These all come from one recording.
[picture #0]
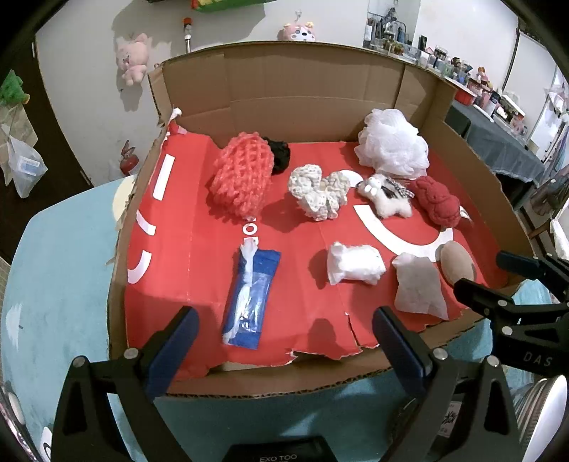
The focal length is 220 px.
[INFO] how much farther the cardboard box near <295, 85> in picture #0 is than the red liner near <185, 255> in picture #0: 3.7 cm
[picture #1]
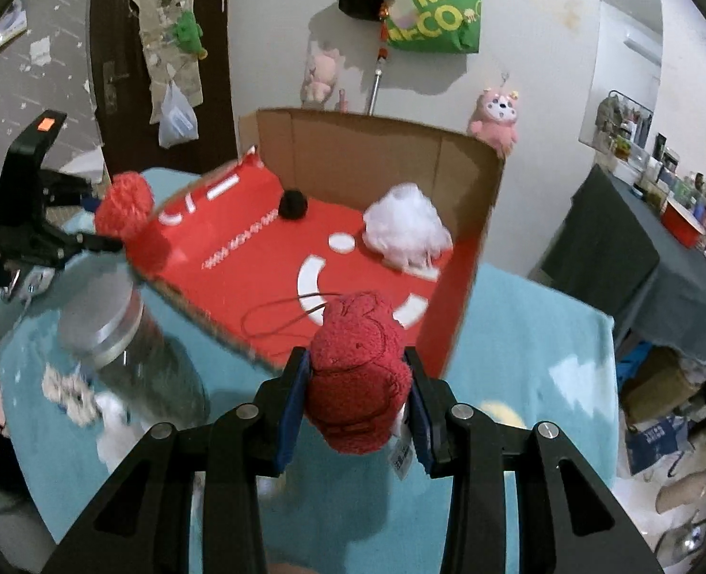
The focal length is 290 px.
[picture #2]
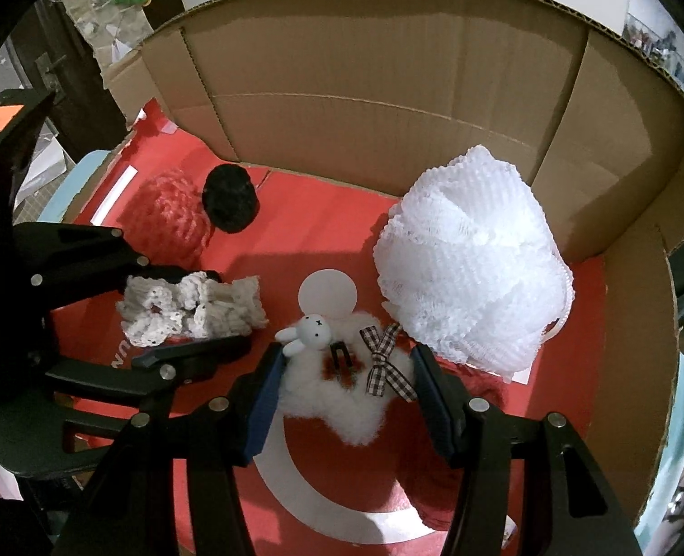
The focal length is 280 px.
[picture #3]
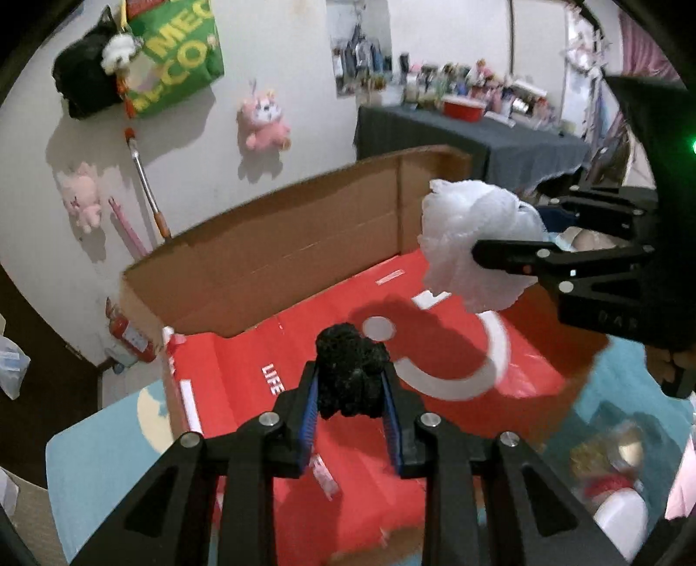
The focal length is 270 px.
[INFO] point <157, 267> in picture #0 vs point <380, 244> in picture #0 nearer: point <157, 267> in picture #0
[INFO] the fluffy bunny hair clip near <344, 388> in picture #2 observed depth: 10.9 cm
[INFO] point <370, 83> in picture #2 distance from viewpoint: 10.7 cm
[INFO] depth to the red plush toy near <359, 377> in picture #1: 9.4 cm
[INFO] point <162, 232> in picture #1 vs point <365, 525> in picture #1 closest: point <365, 525> in picture #1
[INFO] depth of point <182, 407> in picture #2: 12.7 cm
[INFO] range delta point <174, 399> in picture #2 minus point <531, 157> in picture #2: 3.1 cm
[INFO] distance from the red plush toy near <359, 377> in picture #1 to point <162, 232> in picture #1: 33.9 cm
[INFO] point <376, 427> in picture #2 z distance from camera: 11.5 cm
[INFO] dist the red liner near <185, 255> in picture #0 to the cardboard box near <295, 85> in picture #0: 20.9 cm
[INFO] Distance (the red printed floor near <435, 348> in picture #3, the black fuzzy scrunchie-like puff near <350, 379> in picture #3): 16.1 cm
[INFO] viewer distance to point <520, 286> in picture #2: 8.0 cm
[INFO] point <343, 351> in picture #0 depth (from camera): 12.8 cm
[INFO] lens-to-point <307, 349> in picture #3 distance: 25.0 cm
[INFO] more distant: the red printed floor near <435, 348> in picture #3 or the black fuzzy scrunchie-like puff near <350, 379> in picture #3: the red printed floor
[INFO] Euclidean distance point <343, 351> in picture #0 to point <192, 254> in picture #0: 13.1 cm
